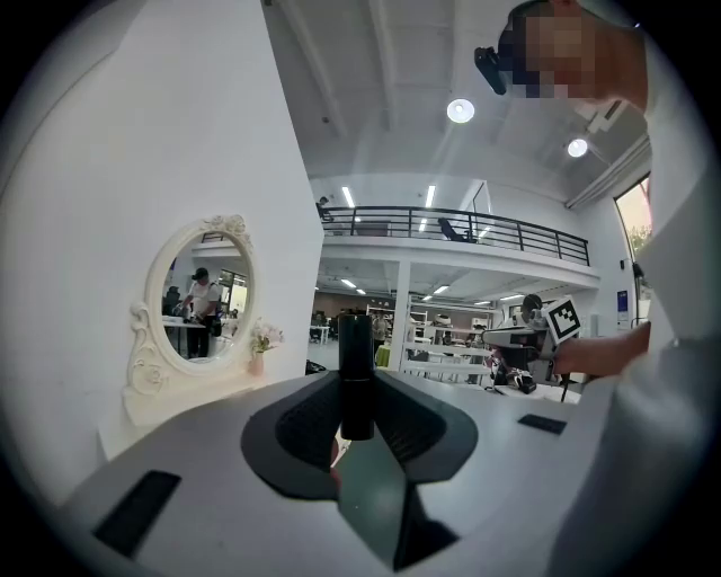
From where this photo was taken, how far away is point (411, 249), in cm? Point (411, 249) sits about 321.4 centimeters away.
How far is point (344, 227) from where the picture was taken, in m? 3.710 meters.
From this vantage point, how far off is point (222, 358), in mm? The depth is 638 millimeters.
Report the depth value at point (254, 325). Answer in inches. Around 32.6 inches.
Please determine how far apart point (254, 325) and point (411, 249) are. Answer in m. The distance is about 3.049 meters.
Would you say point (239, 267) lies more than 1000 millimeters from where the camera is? nope
